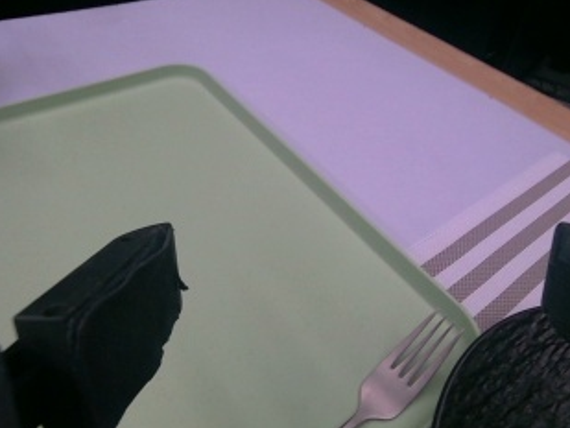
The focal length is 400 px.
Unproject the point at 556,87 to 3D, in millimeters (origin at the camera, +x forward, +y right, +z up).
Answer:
(1663, 1204, 563)

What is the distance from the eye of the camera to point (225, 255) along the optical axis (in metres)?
0.261

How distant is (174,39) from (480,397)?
460 mm

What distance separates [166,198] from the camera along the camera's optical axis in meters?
0.295

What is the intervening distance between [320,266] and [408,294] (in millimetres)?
57

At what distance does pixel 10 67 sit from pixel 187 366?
0.374m

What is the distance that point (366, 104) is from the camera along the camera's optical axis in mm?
386

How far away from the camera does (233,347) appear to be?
0.220m

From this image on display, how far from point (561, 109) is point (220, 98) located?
357 millimetres

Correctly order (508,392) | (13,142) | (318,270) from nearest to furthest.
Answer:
1. (508,392)
2. (318,270)
3. (13,142)

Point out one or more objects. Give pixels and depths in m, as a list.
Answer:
- plate [532, 388]: 0.189 m
- fork [393, 384]: 0.203 m

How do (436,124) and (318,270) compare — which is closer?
(318,270)

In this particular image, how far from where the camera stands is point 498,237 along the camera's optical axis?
0.273 m

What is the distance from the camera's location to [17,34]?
1.534ft

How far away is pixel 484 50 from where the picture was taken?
1451 mm

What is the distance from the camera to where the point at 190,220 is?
0.923ft

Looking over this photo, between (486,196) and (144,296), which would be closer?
(144,296)

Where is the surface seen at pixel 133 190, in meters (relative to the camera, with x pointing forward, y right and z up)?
(0.300, -0.108, 0.017)
